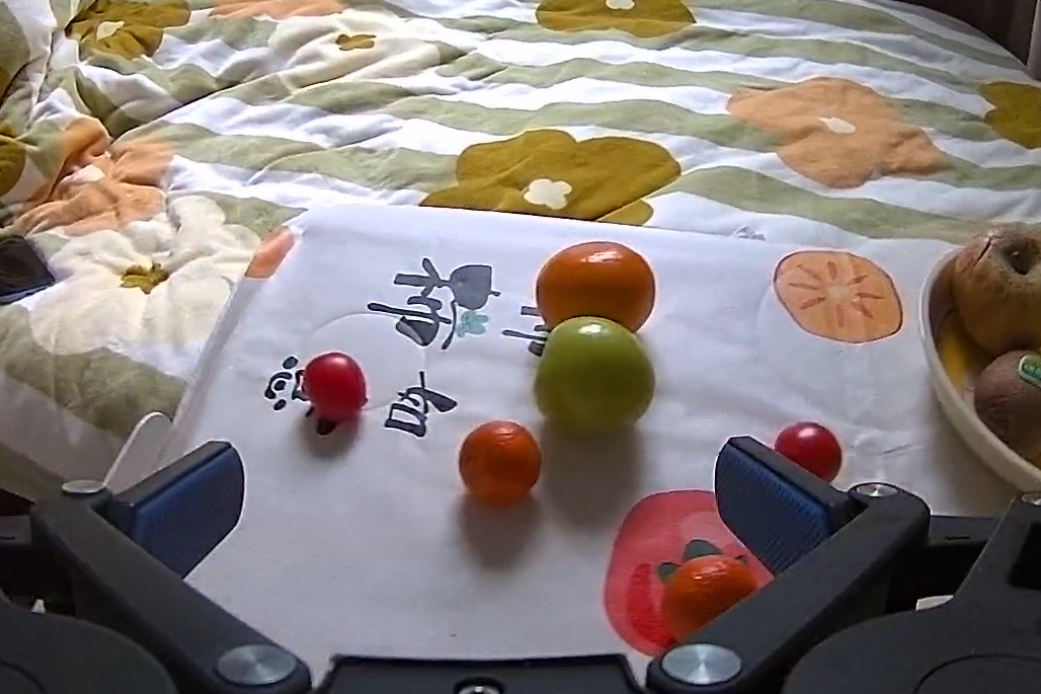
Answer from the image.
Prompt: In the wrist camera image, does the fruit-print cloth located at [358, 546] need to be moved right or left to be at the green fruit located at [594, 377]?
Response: right

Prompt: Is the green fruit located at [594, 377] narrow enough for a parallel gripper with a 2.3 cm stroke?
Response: No

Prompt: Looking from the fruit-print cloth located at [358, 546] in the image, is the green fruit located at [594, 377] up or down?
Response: up

